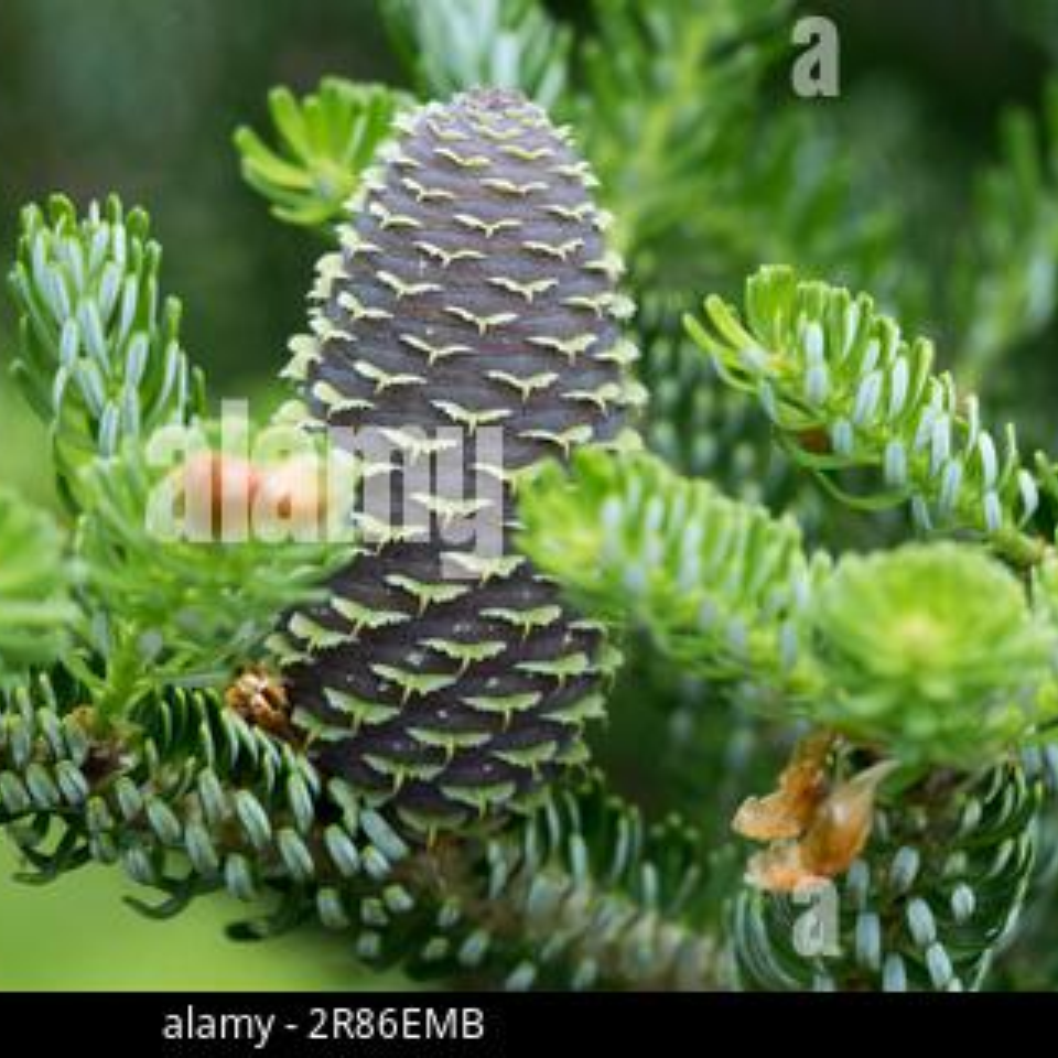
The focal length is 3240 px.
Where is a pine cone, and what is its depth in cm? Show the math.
Position in the image: (490, 401)
Edge pixels: (431, 831), (484, 90)
Apparent size = sqrt((484 - 431)^2 + (831 - 90)^2) = 743 px
Physical size: about 6.0 cm
Depth = focal length * physical size / apparent size = 3240 * 6.0 / 743 = 26.2 cm
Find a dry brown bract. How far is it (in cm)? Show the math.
Position in the image: (808, 821)
Edge pixels: (755, 884), (884, 762)
Apparent size = sqrt((884 - 755)^2 + (884 - 762)^2) = 178 px
Physical size: about 1.4 cm
Depth = focal length * physical size / apparent size = 3240 * 1.4 / 178 = 25.5 cm
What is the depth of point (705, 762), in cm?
34.5
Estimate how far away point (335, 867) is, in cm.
27.5
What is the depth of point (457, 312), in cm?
26.2
